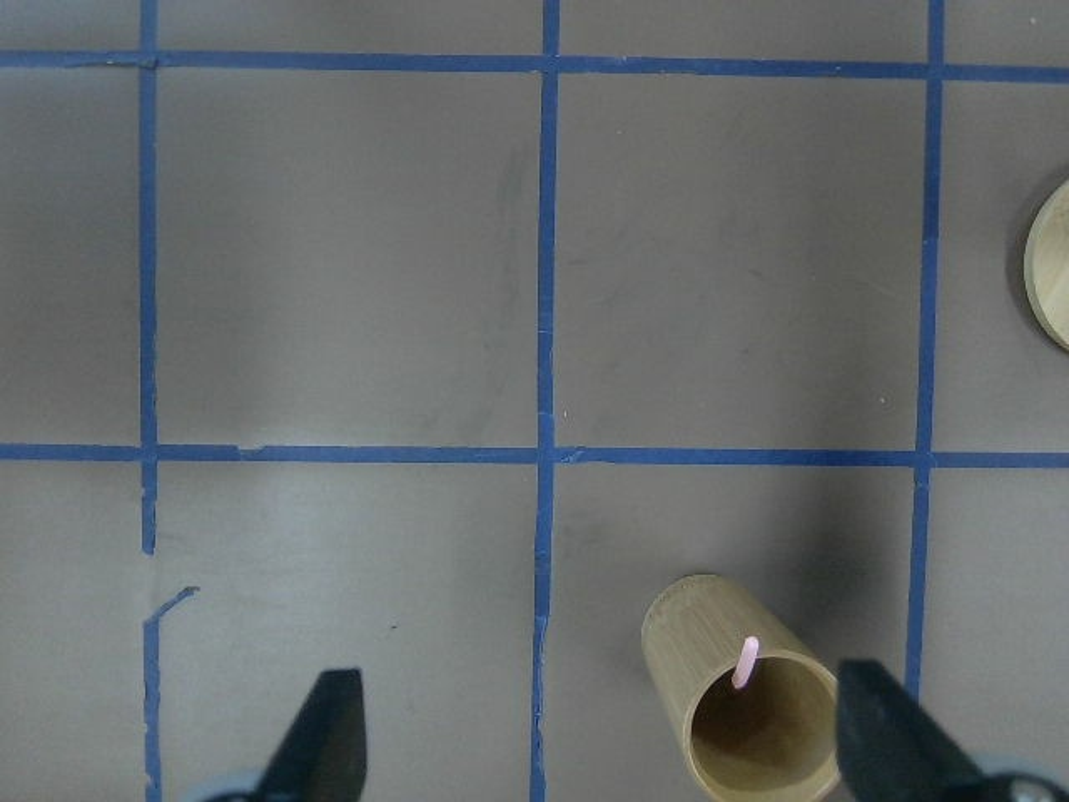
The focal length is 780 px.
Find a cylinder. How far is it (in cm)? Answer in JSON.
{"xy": [759, 742], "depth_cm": 43.0}
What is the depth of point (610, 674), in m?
0.49
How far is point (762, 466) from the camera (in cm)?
48.9
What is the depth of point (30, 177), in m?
0.47
